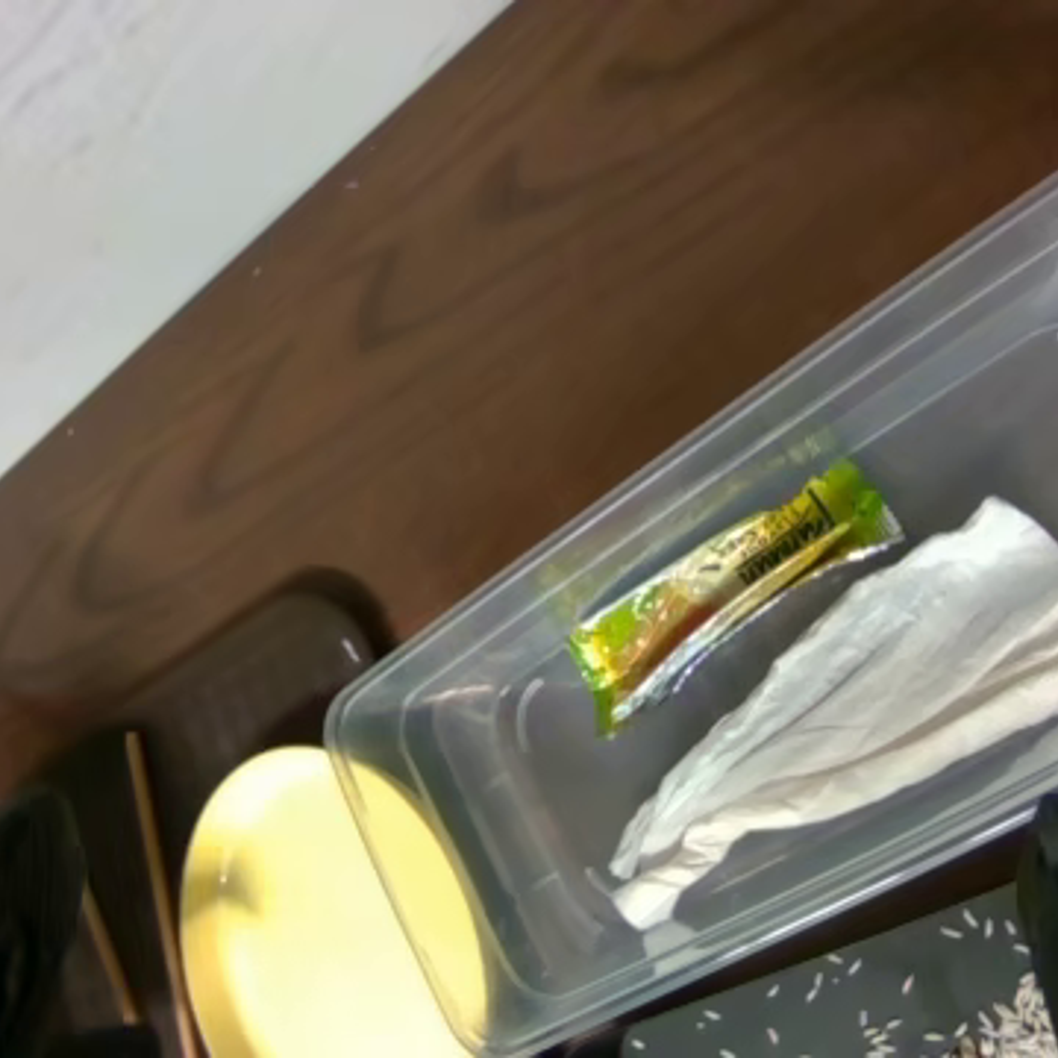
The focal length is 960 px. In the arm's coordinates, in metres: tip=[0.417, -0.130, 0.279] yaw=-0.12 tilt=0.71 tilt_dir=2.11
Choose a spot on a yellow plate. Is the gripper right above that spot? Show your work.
Yellow plate: at (307, 988)
Where the gripper would land: (894, 705)
Error right in the image ≈ -0.273 m
Error up in the image ≈ -0.147 m
Image right, in the arm's axes = (cos(yaw), sin(yaw)) = (cos(-0.12), sin(-0.12)) = (0.993, -0.120)
Image up, in the arm's axes = (-sin(yaw), cos(yaw)) = (0.120, 0.993)
Move = error right × image right + error up × image up = -0.273 × (0.993, -0.120) + (-0.147) × (0.120, 0.993) = (-0.289, -0.113) m
Target = tip + move = (0.417, -0.130) + (-0.289, -0.113) = (0.128, -0.243) m
Length of the move = √((-0.289)² + (-0.113)²) = 0.310 m
Lined up (within 0.02 m)? 0.310 ≥ 0.02, so no
